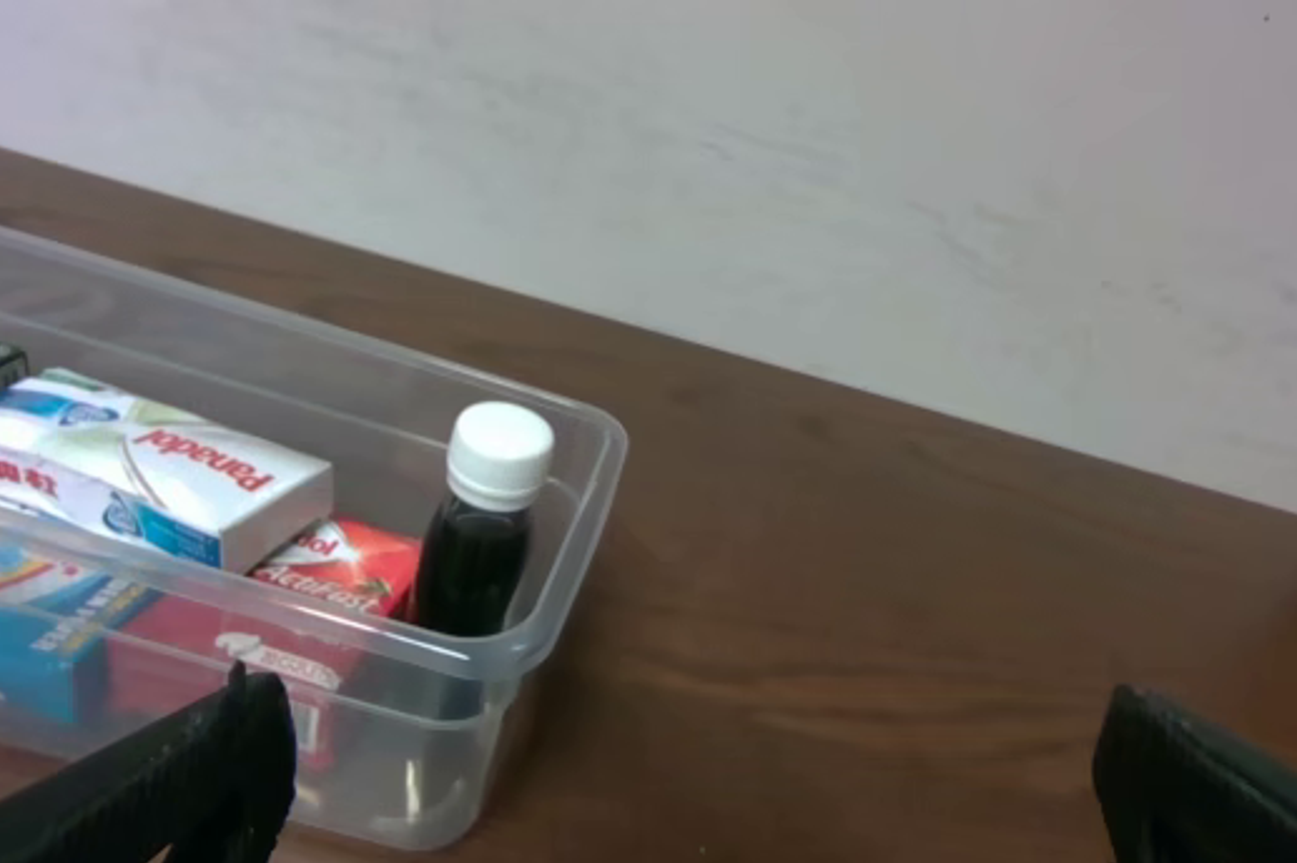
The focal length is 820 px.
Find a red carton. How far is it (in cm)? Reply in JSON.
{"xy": [344, 565], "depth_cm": 27.8}
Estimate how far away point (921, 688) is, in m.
0.37
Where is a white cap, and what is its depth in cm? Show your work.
Location: (502, 442)
Endpoints: (486, 506), (512, 404)
Apparent size = √((512 - 486)² + (506 - 404)²) = 105 px
True size ≈ 3.1 cm
Depth = focal length · true size / apparent size = 820 · 3.1 / 105 = 24.2 cm
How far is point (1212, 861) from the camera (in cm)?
7.5
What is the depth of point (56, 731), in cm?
23.5
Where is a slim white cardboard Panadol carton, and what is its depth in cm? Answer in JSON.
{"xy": [79, 450], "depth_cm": 25.9}
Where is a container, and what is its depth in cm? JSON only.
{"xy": [279, 375], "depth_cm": 29.8}
